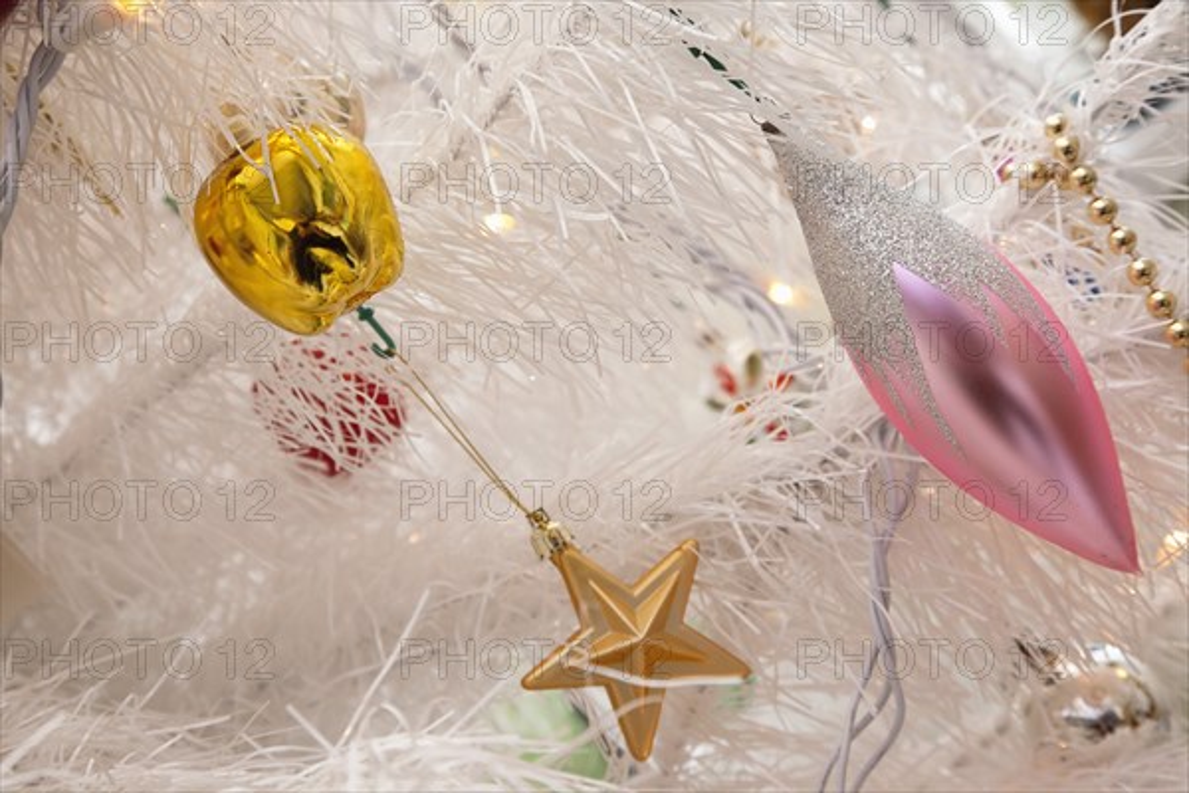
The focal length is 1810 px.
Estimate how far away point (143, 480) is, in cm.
47.7
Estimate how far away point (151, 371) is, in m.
0.472
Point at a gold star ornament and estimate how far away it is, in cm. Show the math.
Location: (631, 637)
Edges: (541, 524), (668, 686)
Apparent size = √((668 - 541)² + (686 - 524)²) = 206 px
Real size ≈ 4.8 cm
Distance = focal length × real size / apparent size = 1810 × 4.8 / 206 = 42.2 cm
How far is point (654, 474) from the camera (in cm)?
45.3
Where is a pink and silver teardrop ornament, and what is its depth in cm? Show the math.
Location: (964, 357)
Edges: (773, 127), (1134, 571)
Apparent size = √((1134 - 773)² + (571 - 127)²) = 572 px
Real size ≈ 12.2 cm
Distance = focal length × real size / apparent size = 1810 × 12.2 / 572 = 38.6 cm
